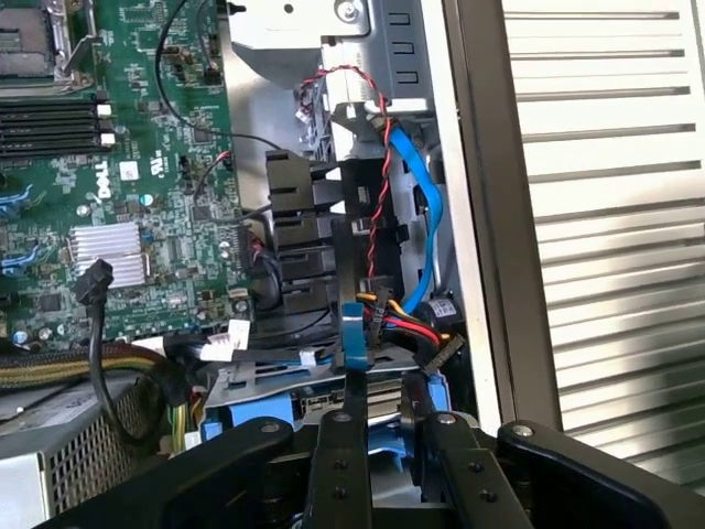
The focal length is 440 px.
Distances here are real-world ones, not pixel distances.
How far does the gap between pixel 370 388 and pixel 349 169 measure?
5.14 inches

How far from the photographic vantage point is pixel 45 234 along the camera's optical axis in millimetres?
302

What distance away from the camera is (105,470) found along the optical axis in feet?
0.730

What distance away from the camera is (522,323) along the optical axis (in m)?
0.208

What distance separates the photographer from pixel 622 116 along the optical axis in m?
0.429

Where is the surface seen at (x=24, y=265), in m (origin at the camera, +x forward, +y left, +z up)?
(0.292, 0.223, 0.003)

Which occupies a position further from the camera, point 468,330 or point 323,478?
point 468,330

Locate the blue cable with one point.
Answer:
(434,209)

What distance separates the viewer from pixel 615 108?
42.7 centimetres

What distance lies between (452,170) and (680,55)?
41.5 cm

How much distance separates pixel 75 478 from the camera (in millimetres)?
192

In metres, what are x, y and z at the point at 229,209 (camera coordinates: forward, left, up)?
(0.330, 0.093, 0.045)

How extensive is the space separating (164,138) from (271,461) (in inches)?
11.53

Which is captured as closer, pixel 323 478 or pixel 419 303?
pixel 323 478

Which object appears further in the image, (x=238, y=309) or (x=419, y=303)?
(x=238, y=309)

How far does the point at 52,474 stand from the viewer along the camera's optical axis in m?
0.171

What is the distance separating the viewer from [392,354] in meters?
0.255

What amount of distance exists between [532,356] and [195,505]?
0.568 feet
